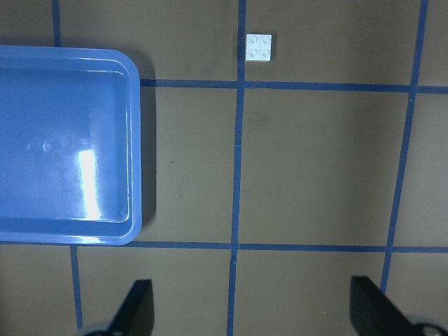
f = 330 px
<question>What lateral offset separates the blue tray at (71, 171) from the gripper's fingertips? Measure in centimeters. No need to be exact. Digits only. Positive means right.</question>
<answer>-23</answer>
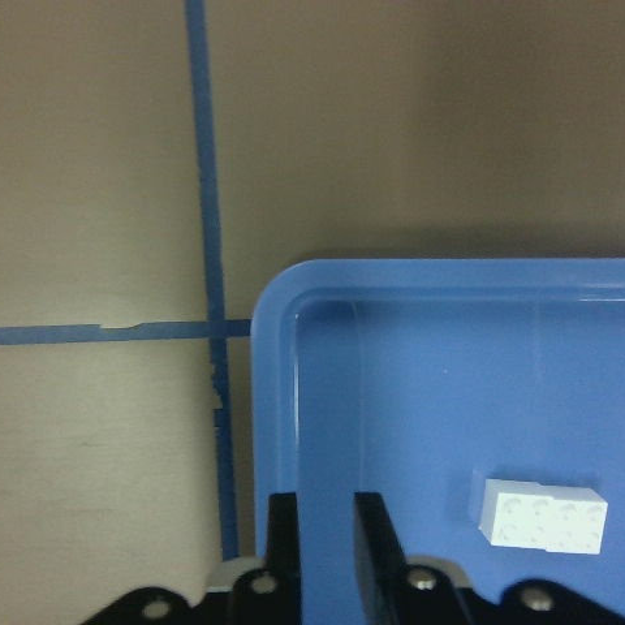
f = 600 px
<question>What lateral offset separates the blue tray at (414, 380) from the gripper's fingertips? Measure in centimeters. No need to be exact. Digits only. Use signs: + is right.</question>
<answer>6</answer>
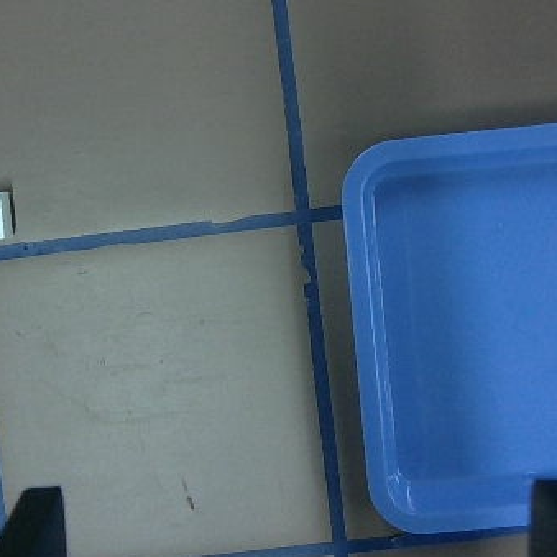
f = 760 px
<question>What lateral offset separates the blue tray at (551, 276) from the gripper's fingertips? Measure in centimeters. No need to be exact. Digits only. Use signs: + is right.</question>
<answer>21</answer>
